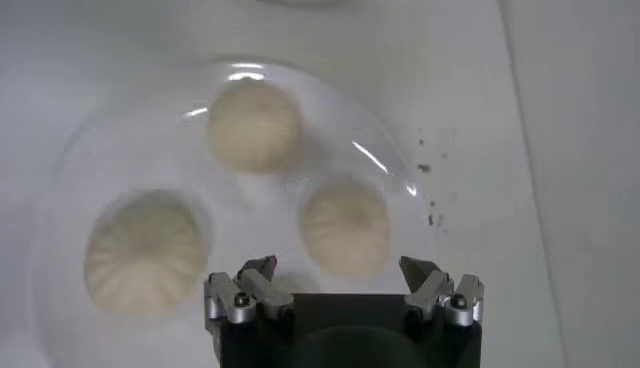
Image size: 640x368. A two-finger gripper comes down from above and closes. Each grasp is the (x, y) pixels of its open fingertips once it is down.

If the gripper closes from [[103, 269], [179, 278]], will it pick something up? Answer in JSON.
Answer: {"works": false, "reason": "too_narrow"}

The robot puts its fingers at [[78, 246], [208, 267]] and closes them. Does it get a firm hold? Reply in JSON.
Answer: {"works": true}

